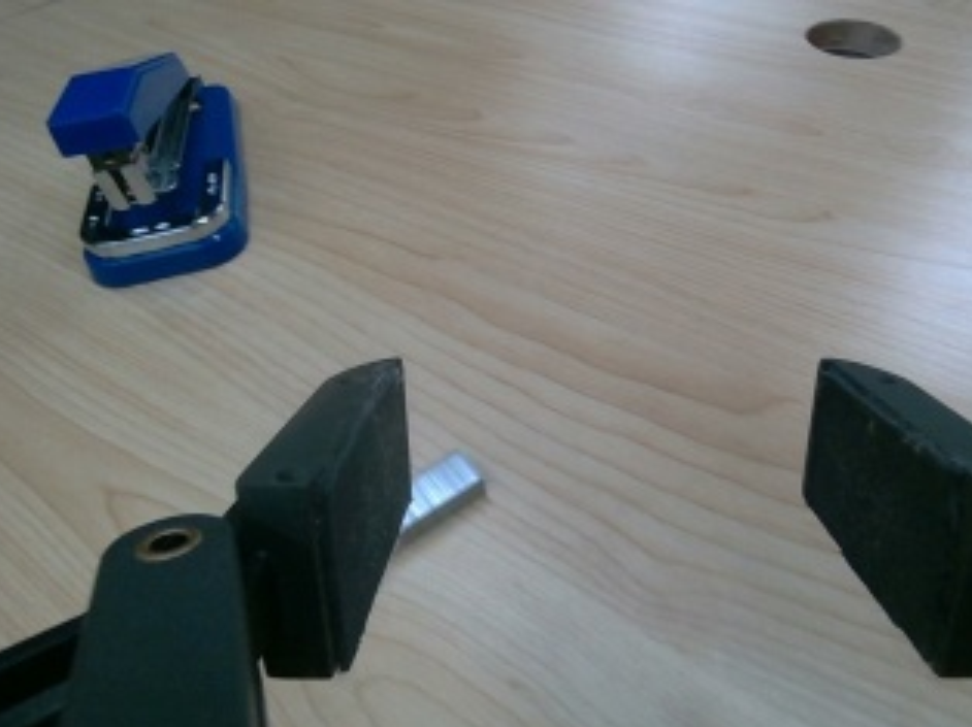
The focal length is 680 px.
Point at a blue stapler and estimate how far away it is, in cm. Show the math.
Location: (140, 116)
Opposite edges: (129, 62), (178, 273)
Span in the image = sqrt((178 - 129)^2 + (273 - 62)^2) = 217 px
Actual span: about 7.7 cm
Distance = focal length * actual span / span in the image = 680 * 7.7 / 217 = 24.1 cm
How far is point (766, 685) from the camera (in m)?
0.150
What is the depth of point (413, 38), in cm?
38.5
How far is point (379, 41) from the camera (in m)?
0.385
